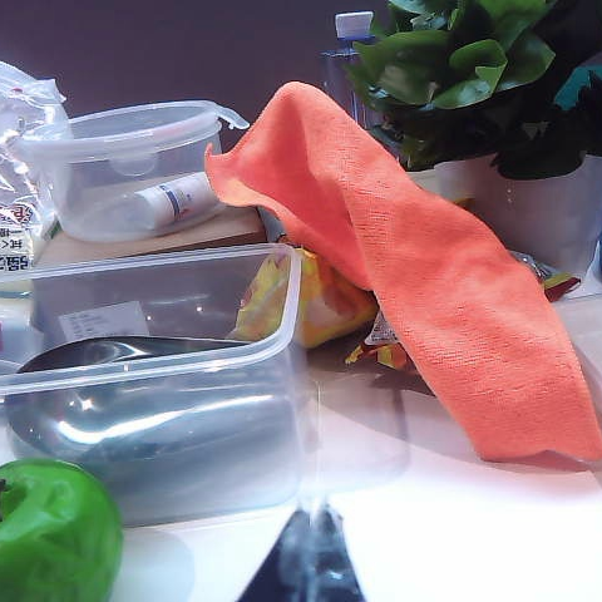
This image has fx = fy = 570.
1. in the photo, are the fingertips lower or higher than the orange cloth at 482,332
lower
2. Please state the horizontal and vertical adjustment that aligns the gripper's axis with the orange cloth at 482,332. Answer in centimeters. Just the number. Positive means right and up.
[7.6, -5.9]
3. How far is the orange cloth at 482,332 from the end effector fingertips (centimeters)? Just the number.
21.6
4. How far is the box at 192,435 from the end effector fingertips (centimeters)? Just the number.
19.0
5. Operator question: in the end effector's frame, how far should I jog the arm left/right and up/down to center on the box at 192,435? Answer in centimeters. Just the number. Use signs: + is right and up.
[-7.4, -9.3]
